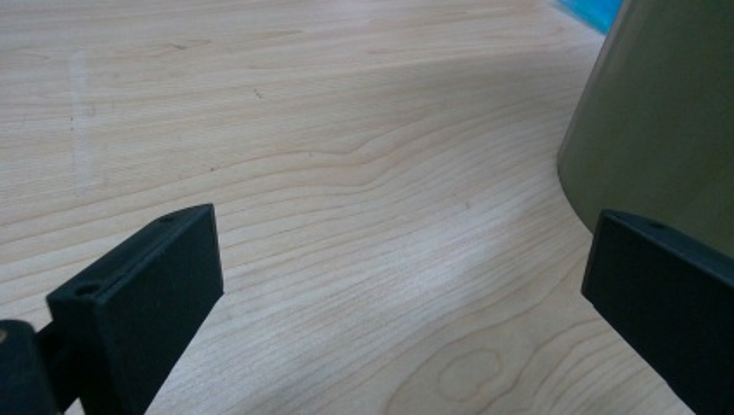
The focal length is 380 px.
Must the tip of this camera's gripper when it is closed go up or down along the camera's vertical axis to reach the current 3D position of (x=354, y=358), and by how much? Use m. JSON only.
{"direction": "down", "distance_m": 0.042}

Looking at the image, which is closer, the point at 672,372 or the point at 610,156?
the point at 672,372

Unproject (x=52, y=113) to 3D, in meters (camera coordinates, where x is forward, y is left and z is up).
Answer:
(0.201, 0.169, 0.051)

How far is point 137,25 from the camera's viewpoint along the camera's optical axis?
0.289 meters

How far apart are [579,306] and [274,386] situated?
0.115 meters

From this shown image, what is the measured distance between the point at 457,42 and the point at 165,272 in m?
0.314

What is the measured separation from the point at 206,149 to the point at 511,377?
0.554 feet

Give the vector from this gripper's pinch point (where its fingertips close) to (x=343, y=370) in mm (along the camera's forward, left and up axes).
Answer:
(6, 17, -45)

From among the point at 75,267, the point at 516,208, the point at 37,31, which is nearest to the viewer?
the point at 75,267

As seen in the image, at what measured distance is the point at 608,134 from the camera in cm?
15.8

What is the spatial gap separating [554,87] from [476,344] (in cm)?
22.2

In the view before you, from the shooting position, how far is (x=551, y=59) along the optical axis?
0.309m

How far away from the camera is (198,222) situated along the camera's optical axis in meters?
0.081

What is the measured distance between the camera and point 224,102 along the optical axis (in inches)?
8.76

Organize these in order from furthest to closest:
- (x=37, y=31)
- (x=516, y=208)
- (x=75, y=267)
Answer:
(x=37, y=31) → (x=516, y=208) → (x=75, y=267)

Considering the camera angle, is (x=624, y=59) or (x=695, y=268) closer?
(x=695, y=268)

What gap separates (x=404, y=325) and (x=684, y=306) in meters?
0.082

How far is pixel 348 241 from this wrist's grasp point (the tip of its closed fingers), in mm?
47

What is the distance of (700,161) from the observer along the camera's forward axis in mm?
118

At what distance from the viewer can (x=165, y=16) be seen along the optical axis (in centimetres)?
30.4

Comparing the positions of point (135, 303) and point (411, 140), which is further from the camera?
point (411, 140)

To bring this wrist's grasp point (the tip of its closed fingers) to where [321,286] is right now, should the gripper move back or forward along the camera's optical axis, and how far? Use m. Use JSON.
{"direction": "forward", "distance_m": 0.027}

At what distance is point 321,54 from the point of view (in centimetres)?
27.8

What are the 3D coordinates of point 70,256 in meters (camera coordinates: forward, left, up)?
(0.140, 0.112, -0.018)

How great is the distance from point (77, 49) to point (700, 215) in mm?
349

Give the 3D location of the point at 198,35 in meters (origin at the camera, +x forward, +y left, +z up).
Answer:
(0.285, 0.129, 0.132)

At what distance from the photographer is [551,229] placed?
17.1 cm
